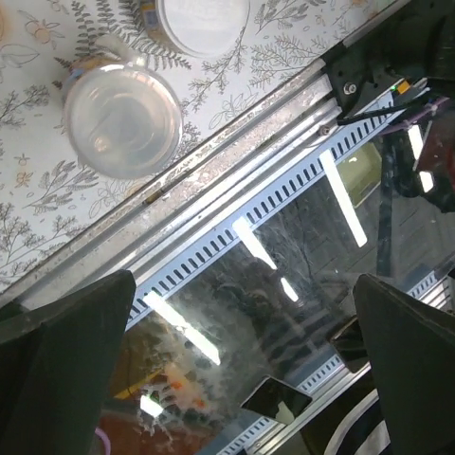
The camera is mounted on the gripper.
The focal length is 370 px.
the white lid at (123, 114) L/R of the fingertips - Left.
camera-to-white lid at (123, 114) distance - 21 centimetres.
